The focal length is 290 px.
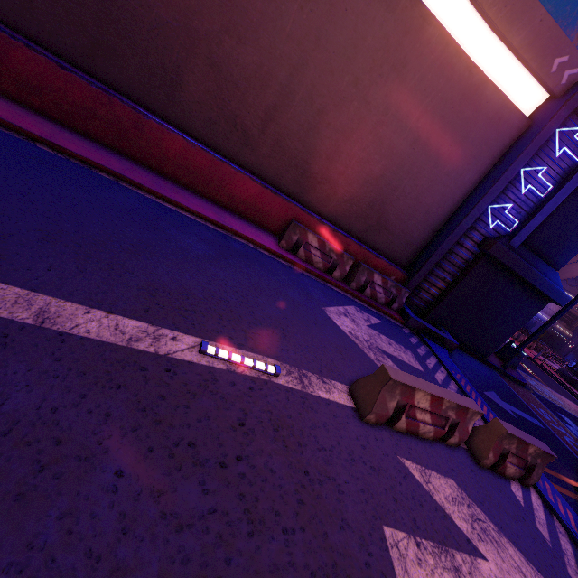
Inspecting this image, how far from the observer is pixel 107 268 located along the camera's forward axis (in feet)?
13.1

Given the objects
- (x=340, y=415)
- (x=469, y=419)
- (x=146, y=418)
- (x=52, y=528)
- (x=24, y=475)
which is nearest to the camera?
(x=52, y=528)

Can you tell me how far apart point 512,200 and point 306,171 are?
7.44 m

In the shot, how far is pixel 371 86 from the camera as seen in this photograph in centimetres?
877

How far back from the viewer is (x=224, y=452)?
2805 mm

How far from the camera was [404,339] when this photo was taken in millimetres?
9156

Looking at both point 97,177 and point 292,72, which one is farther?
point 292,72

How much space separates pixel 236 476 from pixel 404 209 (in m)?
10.6

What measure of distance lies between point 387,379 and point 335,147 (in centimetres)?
791

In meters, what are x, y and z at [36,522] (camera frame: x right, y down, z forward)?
(-1.54, 1.43, 1.77)

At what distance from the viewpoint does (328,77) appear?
27.9ft

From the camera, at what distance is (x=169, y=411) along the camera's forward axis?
9.27ft

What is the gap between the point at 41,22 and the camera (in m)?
6.50

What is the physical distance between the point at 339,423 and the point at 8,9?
35.0ft

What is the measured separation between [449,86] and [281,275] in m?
8.11

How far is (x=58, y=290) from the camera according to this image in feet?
10.7

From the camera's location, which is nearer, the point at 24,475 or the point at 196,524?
the point at 24,475

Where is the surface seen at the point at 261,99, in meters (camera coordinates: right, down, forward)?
(-0.80, -5.52, 8.44)

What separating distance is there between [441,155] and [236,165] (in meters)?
7.05

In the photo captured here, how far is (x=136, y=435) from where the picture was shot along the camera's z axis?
8.14ft

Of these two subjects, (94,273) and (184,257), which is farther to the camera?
(184,257)

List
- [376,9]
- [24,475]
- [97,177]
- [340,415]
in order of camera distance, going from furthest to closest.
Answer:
[376,9], [97,177], [340,415], [24,475]

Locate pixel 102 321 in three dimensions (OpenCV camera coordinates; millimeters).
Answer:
(-2096, 360, 3248)
